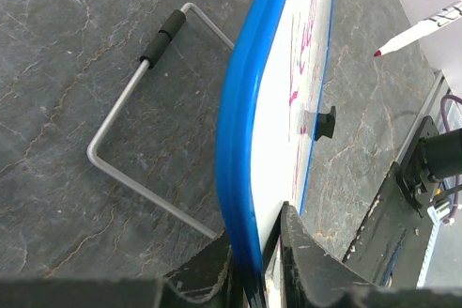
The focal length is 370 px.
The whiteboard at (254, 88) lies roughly 4in from the fingertips.
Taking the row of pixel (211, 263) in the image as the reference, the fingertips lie above it.
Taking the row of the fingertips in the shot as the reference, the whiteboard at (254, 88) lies above it.
